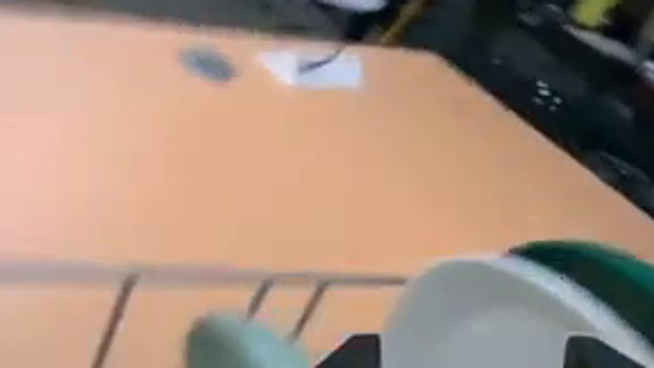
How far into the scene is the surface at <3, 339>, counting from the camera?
44.9 centimeters
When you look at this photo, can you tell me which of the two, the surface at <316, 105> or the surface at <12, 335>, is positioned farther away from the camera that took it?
The surface at <316, 105>
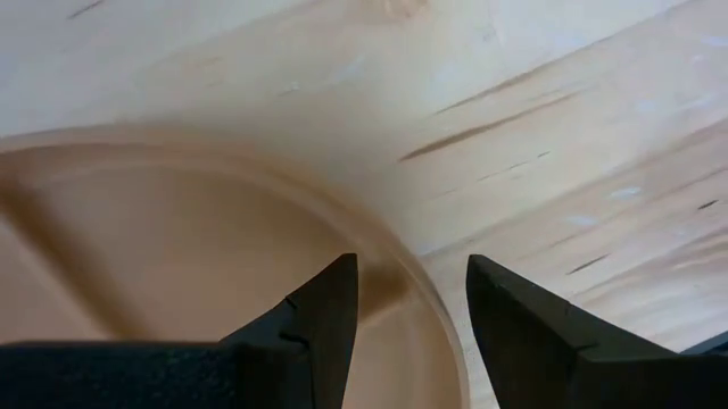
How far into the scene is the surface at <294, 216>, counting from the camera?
11.7 centimeters
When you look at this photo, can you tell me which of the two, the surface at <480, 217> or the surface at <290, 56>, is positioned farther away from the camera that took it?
The surface at <480, 217>
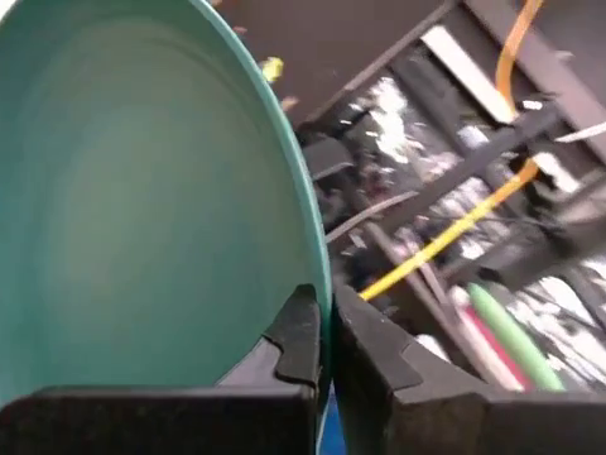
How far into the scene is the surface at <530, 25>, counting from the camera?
266.0 centimeters
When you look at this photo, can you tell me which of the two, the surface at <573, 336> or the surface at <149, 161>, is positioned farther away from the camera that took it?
The surface at <573, 336>
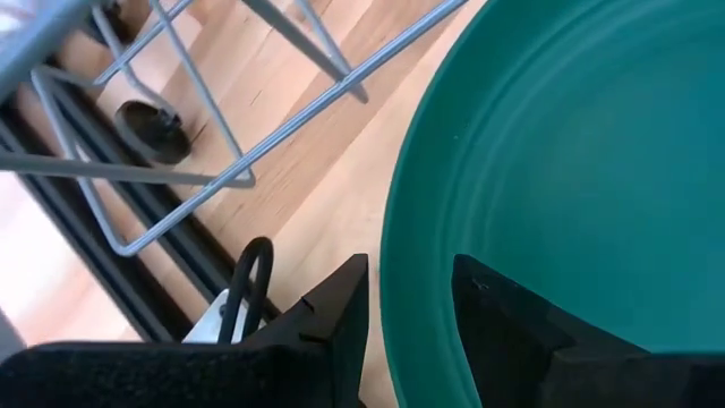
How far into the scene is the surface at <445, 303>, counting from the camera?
13.1 centimeters
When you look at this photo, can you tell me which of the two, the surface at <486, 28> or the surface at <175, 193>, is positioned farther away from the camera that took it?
The surface at <175, 193>
